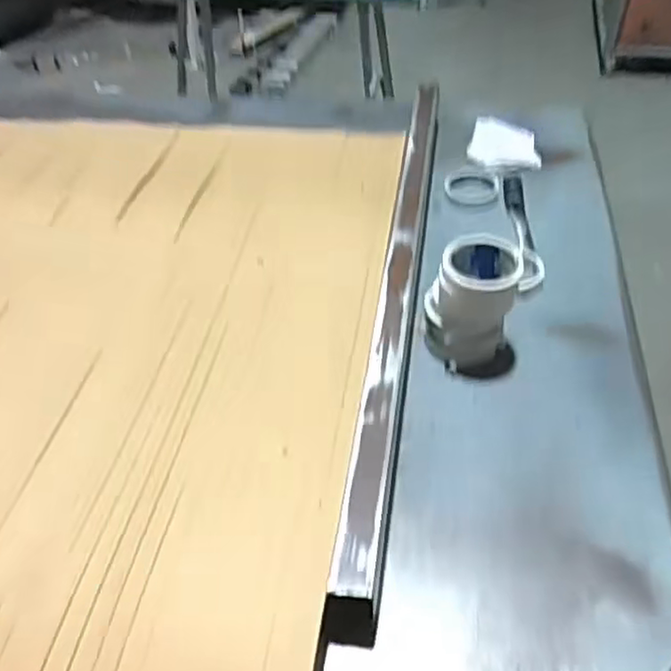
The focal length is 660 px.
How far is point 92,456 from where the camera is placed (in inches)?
26.90

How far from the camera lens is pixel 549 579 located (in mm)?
632

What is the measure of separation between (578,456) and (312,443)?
0.291 m

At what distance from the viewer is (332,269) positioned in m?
0.845

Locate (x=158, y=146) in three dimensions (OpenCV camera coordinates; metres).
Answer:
(-0.296, -0.317, 1.107)

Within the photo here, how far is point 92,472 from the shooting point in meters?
0.669

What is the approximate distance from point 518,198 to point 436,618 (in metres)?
0.668

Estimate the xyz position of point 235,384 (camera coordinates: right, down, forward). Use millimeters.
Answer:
(-114, 55, 752)

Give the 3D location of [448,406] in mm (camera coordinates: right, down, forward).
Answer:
(135, 84, 785)

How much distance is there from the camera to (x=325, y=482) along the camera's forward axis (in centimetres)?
65.2

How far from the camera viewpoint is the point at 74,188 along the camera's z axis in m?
1.058

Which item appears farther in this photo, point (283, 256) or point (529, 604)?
point (283, 256)

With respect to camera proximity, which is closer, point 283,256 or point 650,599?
point 650,599

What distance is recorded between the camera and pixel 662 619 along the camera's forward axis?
0.605 m

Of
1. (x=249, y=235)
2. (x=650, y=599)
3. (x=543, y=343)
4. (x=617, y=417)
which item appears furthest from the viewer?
(x=249, y=235)

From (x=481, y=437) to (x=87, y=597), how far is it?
43.6 centimetres

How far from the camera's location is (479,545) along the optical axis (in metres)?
0.665

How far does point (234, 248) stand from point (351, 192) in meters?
0.193

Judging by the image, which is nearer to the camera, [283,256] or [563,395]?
[563,395]

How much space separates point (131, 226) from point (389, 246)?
38.3 cm

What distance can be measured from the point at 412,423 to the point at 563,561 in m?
0.216

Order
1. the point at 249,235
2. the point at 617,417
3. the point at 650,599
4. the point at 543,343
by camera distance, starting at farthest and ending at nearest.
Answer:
1. the point at 249,235
2. the point at 543,343
3. the point at 617,417
4. the point at 650,599

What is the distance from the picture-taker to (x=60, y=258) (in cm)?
92.7
